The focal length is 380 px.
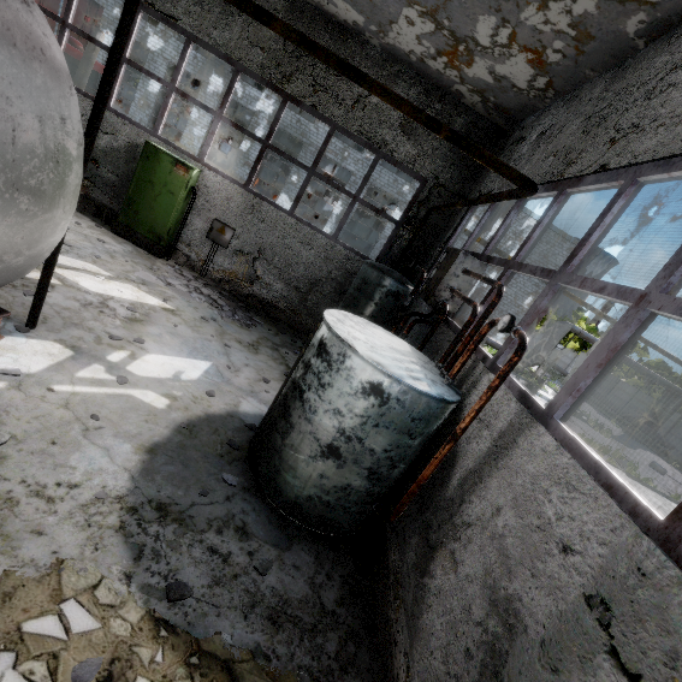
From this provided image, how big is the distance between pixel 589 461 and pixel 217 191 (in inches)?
395

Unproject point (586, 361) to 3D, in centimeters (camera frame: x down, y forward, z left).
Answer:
(17, 324, -201)

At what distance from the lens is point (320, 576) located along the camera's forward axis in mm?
4010

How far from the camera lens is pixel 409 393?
13.1 ft

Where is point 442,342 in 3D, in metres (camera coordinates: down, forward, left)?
(0.02, 6.25, -1.61)

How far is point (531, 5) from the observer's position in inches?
215

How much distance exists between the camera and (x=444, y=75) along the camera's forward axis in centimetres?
861

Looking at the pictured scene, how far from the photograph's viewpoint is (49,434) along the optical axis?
3.75 meters

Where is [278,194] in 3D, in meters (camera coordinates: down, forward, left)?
(-13.43, 35.27, 5.79)

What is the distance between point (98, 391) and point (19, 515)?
6.15 feet

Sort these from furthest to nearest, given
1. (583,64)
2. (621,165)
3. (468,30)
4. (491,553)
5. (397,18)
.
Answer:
(397,18) → (468,30) → (583,64) → (621,165) → (491,553)

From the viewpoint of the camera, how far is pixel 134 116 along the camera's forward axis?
1209 inches

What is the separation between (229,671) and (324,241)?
9112 mm

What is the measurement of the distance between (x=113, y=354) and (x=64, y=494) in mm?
2574

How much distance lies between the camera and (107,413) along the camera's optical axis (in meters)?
4.41

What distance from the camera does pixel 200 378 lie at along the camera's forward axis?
6093 millimetres

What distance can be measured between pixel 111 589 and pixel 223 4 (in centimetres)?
1139

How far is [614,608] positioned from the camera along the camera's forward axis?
6.79ft

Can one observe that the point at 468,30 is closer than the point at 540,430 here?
No

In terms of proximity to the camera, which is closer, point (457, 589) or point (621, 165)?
point (457, 589)

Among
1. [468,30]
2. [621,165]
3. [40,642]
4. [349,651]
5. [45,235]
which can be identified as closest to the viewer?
[40,642]

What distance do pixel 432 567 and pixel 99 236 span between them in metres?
9.91
